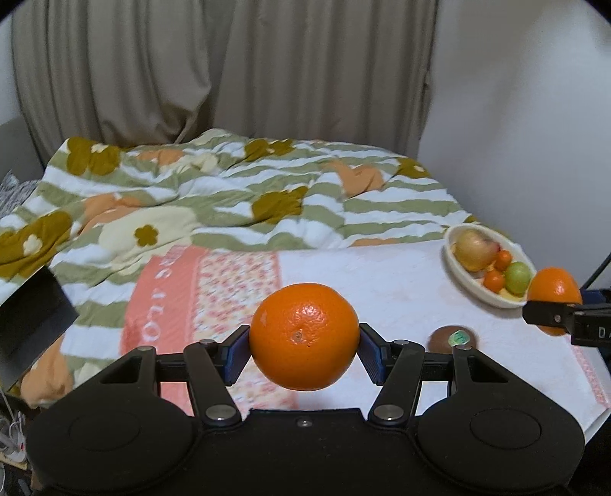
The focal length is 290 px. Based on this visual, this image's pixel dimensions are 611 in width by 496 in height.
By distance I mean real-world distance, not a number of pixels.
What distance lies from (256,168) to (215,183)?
0.624ft

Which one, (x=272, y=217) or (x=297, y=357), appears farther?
(x=272, y=217)

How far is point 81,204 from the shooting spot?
68.0cm

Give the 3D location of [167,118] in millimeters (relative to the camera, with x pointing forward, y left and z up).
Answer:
(1091, 641, 690)

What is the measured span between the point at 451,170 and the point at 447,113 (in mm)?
284

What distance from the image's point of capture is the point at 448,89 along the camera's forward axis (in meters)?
1.021

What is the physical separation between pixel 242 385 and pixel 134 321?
14.7 cm

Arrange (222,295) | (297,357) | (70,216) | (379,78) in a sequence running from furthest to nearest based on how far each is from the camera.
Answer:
(379,78) → (70,216) → (222,295) → (297,357)

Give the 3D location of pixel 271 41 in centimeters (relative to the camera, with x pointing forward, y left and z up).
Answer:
(100.2, 15.5, 103.4)

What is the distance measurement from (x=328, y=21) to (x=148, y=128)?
38.20 inches

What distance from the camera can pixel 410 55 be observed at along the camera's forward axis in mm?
1091

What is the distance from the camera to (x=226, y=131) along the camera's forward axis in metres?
1.272

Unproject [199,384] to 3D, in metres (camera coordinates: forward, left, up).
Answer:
(0.075, 0.031, -0.035)

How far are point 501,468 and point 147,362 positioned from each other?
104 mm

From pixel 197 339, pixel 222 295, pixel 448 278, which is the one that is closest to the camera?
pixel 197 339

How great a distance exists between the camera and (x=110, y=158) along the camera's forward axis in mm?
780

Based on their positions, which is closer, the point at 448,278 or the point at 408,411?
the point at 408,411

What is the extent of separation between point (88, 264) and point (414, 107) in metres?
1.545

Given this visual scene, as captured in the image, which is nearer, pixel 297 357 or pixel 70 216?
pixel 297 357

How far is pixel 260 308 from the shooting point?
0.138 m

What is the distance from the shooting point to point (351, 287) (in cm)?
37.4

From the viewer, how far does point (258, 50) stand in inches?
40.53

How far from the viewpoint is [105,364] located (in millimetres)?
440
